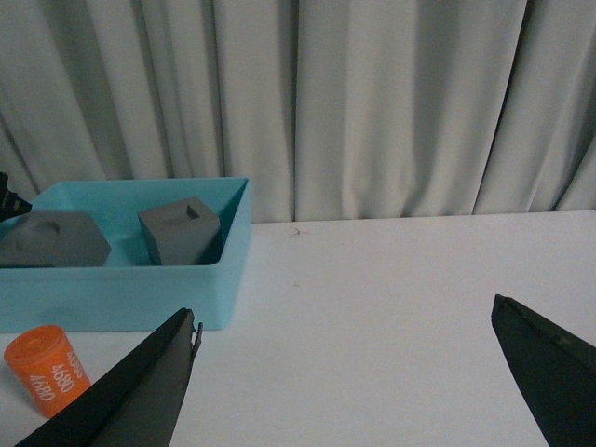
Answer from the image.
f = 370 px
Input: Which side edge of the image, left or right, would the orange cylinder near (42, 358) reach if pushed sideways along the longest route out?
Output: right
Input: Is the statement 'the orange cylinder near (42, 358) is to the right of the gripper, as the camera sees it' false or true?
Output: false
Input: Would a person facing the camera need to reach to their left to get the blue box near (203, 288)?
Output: no
